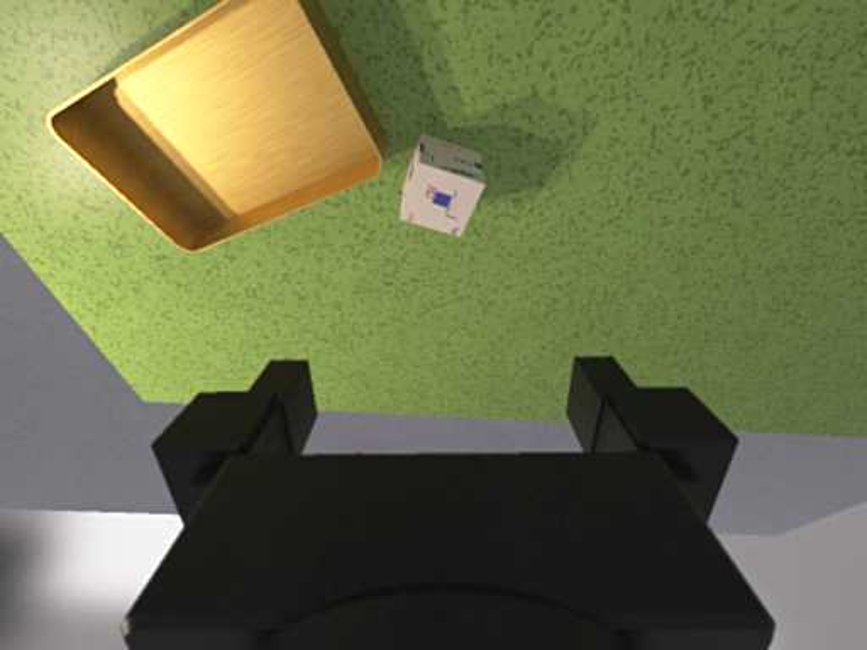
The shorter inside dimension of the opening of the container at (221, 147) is 5.9 inches.
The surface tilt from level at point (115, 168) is 90°.
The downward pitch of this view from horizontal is 42°.
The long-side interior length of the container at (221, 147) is 9.6 inches.
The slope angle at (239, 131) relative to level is 0°.
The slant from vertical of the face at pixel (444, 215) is 90°.
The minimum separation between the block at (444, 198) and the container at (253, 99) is 1.1 inches.
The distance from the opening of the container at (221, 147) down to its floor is 1.8 inches.
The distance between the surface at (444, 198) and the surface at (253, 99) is 7.6 inches.
